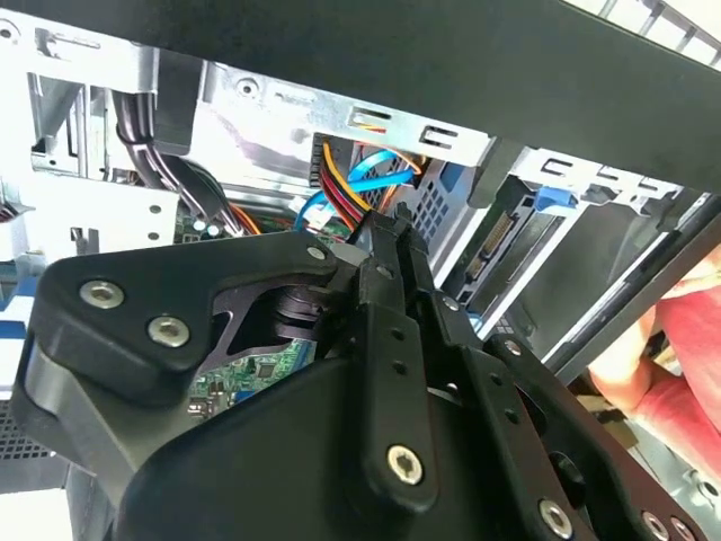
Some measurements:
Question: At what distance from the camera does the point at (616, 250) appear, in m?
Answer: Depth: 0.226 m.

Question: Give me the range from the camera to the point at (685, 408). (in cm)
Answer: Its depth is about 64.0 cm.

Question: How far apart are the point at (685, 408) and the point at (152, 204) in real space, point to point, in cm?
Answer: Straight line: 77.2 cm.

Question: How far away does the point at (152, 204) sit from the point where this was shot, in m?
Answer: Estimated at 0.130 m.

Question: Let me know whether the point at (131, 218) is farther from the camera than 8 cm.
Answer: yes

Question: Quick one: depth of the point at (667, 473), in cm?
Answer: I'd estimate 217.2 cm.

